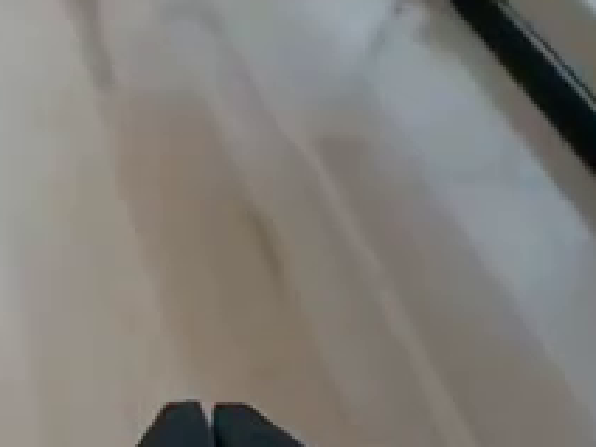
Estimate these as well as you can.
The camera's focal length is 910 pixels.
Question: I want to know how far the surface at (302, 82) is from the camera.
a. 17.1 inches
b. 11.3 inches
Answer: a

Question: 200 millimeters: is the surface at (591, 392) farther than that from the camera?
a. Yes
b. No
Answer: a

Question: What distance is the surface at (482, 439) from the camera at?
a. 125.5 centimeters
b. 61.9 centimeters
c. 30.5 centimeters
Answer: c

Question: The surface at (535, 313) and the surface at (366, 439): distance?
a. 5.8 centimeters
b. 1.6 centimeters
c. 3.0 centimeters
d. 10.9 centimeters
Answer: d

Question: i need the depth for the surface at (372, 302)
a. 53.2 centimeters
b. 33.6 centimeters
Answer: b

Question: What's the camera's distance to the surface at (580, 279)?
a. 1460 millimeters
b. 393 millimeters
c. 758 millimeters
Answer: b

